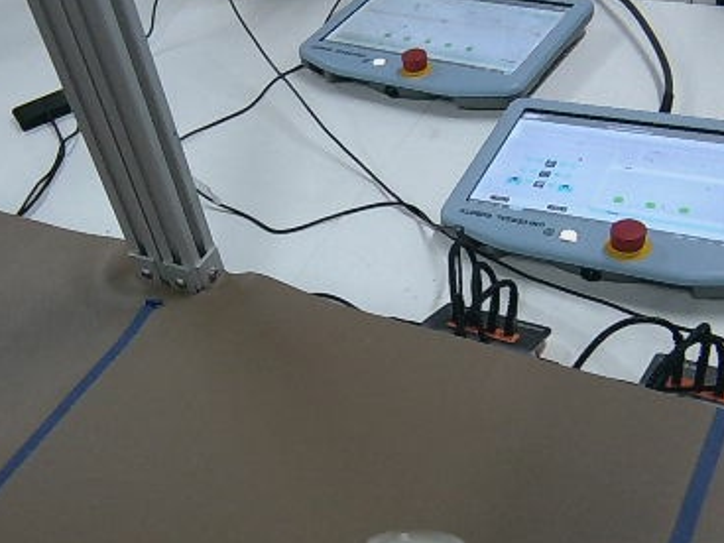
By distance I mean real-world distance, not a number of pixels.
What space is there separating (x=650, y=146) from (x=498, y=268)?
0.200 m

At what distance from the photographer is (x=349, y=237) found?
2.908 feet

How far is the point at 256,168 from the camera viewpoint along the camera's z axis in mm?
997

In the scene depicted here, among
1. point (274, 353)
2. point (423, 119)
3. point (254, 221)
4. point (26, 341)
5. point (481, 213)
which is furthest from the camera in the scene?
point (423, 119)

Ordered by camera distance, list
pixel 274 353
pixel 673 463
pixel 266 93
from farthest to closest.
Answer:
pixel 266 93
pixel 274 353
pixel 673 463

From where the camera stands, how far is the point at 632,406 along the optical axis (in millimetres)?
557

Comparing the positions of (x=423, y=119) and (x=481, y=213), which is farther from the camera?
(x=423, y=119)

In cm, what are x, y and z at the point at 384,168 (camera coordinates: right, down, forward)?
(2.3, -10.8, 96.1)

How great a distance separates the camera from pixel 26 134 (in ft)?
3.673

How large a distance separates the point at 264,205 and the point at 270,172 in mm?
57

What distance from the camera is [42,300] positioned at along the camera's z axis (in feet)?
2.340

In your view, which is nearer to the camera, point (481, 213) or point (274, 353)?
point (274, 353)

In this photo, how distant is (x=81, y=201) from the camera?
0.995 metres

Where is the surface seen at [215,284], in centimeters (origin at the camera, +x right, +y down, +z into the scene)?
(-11.2, 1.0, 69.2)

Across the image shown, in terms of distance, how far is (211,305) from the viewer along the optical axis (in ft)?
2.223

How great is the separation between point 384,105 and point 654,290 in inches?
16.41

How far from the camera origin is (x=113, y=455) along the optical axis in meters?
0.585

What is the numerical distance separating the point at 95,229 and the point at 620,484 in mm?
635

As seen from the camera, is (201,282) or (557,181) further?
(557,181)

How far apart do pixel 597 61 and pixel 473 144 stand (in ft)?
0.655

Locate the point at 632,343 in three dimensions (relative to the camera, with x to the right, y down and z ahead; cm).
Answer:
(21.2, 5.7, 71.7)

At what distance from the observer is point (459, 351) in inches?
24.03

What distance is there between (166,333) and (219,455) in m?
0.127
